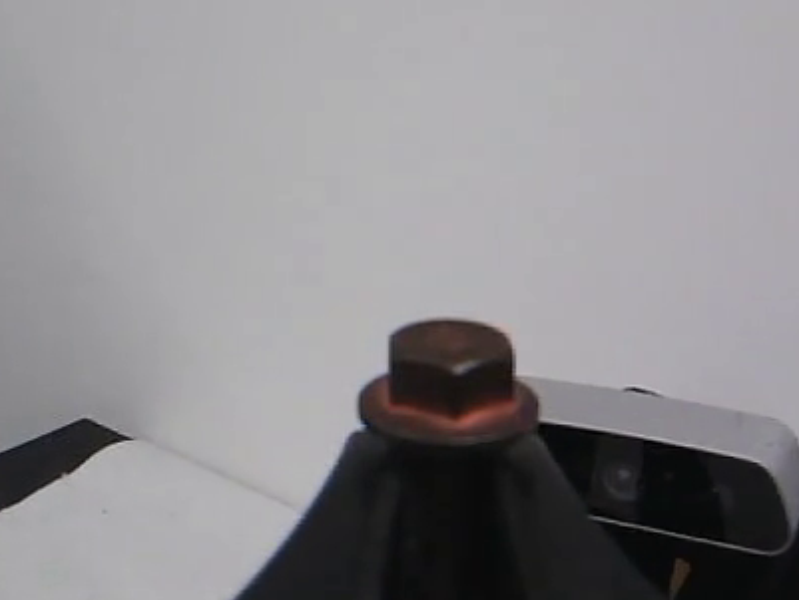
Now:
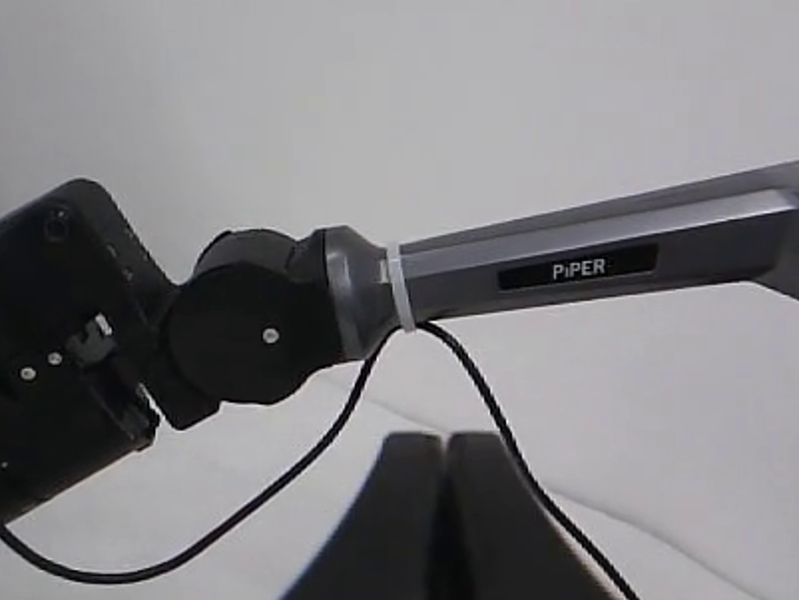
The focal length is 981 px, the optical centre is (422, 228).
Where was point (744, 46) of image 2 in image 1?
[648, 141]
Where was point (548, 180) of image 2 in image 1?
[461, 275]
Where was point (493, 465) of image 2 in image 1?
on the gripper
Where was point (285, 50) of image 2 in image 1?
[187, 146]
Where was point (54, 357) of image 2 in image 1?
moved
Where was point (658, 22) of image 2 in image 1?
[563, 117]
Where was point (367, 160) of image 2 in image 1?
[275, 257]
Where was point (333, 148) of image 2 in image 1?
[240, 245]
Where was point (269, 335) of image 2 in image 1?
moved
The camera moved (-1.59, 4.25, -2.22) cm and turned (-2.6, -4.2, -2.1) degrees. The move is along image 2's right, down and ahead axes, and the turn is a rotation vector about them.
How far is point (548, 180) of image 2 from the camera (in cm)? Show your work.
In image 1: (461, 275)
Lens distortion: small
Corrected for the turn = (461, 275) rotated by (2.6, 4.2, 2.1) degrees = (532, 233)
Disparity in y = 233 − 180 = 53 px
Pixels from centre = 233 − 228 = 5 px
Depth = (focal length × move down − pixels from centre × move ahead) ÷ disparity = (981 × 4.25 − 5 × (-2.22)) ÷ 53 = (4169.25 − (-11.1)) ÷ 53 = 4180.35 ÷ 53 = 78.9 cm
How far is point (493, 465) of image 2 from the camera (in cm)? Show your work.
In image 1: it moves with the camera, so can't triangulate
Depth by eye ≈ 10.4 cm
